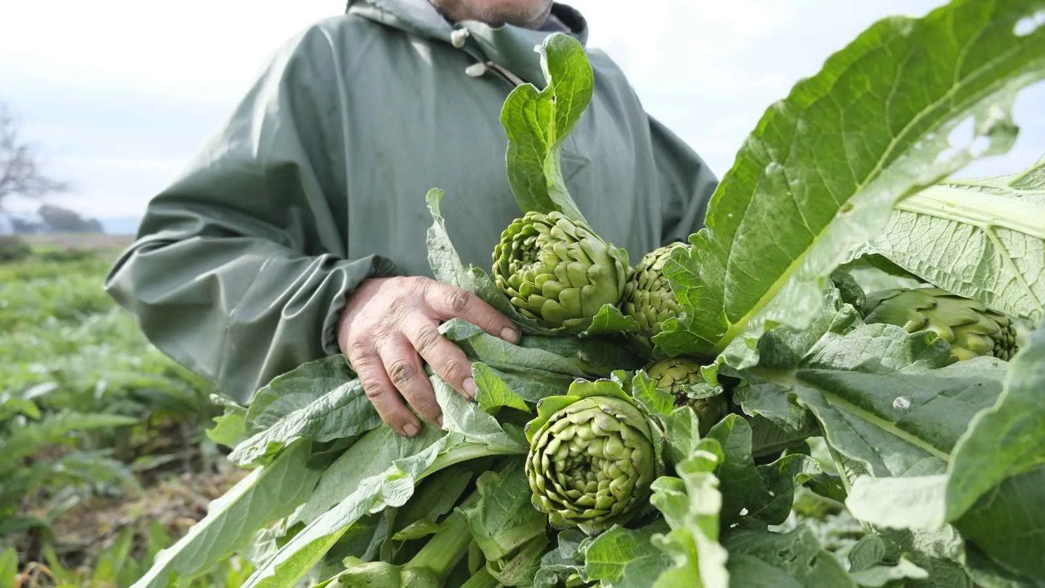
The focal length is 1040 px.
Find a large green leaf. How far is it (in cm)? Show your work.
Position in the image: (546, 127)
Endpoints: (528, 210), (563, 34)
Size in pixels = sqrt((563 - 528)^2 + (210 - 34)^2) = 179 px
Real size ≈ 14.1 cm
Distance from the camera = focal length * real size / size in pixels = 1040 * 14.1 / 179 = 81.9 cm
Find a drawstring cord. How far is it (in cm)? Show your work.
Position in the image: (482, 66)
Endpoints: (450, 36), (522, 85)
Size in pixels = sqrt((522 - 450)^2 + (85 - 36)^2) = 87 px
Real size ≈ 8.5 cm
Distance from the camera = focal length * real size / size in pixels = 1040 * 8.5 / 87 = 101.6 cm
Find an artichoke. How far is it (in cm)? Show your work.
Position in the image: (592, 457)
Endpoints: (581, 530), (603, 380)
Size in pixels = sqrt((603 - 581)^2 + (530 - 380)^2) = 152 px
Real size ≈ 9.6 cm
Distance from the camera = focal length * real size / size in pixels = 1040 * 9.6 / 152 = 65.7 cm
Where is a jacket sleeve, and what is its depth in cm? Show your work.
Position in the image: (252, 236)
Endpoints: (202, 374), (321, 34)
Size in pixels = sqrt((321 - 202)^2 + (374 - 34)^2) = 360 px
Real size ≈ 34.6 cm
Distance from the camera = focal length * real size / size in pixels = 1040 * 34.6 / 360 = 100.0 cm
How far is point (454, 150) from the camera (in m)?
0.994
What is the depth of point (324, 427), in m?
0.805
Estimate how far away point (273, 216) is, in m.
1.032
